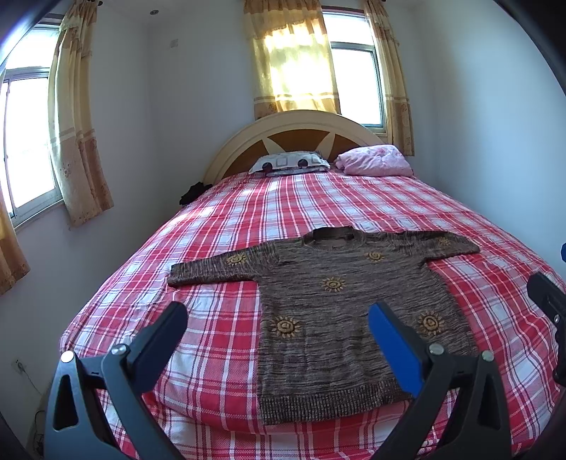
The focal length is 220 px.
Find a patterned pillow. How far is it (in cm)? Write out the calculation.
Location: (292, 160)
Edge pixels: (253, 165), (326, 160)
Size in pixels = sqrt((326 - 253)**2 + (165 - 160)**2) = 73 px
True size ~ 56.2 cm
Distance from the camera = focal length * true size / size in pixels = 220 * 56.2 / 73 = 169.4 cm
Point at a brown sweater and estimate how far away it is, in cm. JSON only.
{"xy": [323, 366], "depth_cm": 28.1}
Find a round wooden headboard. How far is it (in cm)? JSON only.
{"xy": [327, 133], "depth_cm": 173.7}
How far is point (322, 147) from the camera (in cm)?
180.5
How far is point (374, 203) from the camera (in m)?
0.886
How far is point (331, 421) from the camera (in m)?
0.213
